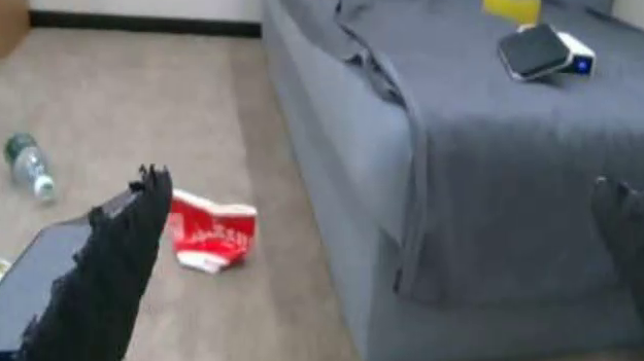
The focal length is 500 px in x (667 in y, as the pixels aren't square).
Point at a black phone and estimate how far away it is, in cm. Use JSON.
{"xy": [534, 52], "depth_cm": 71.5}
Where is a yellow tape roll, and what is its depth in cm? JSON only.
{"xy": [507, 1], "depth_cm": 101.2}
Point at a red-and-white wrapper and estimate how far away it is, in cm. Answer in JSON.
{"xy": [211, 232], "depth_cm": 84.3}
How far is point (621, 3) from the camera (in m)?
1.24
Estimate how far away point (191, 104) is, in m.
1.39
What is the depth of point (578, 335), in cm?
73.7
